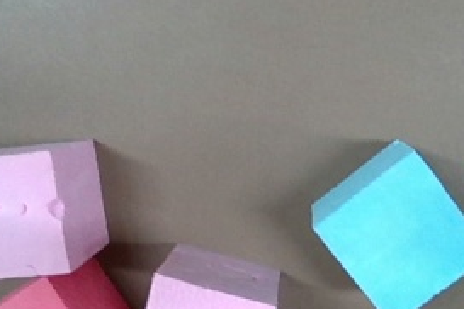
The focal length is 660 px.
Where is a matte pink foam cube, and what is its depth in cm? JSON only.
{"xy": [22, 207], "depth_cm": 31.1}
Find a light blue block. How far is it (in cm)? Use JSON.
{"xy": [388, 221], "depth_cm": 30.3}
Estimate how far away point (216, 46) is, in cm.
35.2
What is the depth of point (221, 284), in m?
0.321
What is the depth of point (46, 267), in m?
0.315
